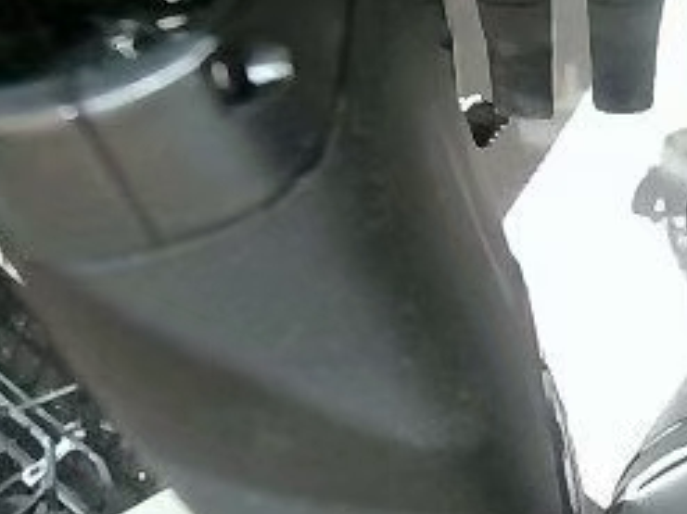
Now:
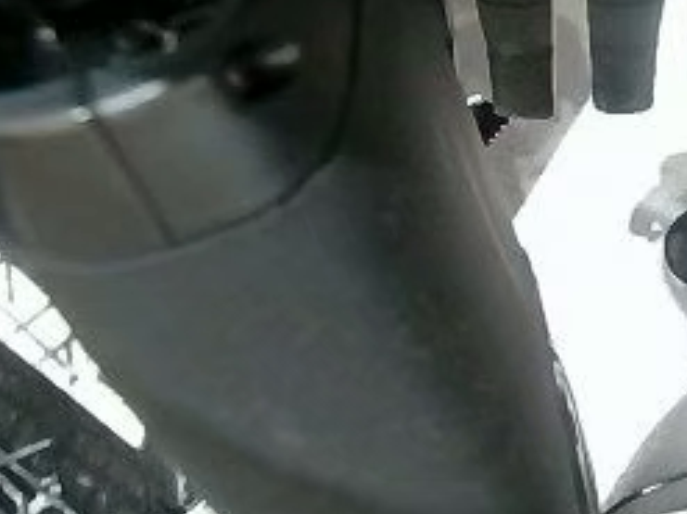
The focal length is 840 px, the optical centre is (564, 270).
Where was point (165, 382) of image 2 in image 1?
on the gripper
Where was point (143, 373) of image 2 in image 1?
on the gripper
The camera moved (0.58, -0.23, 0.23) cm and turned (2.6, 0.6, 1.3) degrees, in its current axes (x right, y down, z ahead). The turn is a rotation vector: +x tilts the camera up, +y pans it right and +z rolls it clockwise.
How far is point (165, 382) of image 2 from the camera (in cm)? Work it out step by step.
Same point in image 1: it moves with the camera, so can't triangulate
Depth ≈ 6.1 cm
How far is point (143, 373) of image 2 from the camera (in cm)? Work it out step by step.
Same point in image 1: it moves with the camera, so can't triangulate
Depth ≈ 6.0 cm
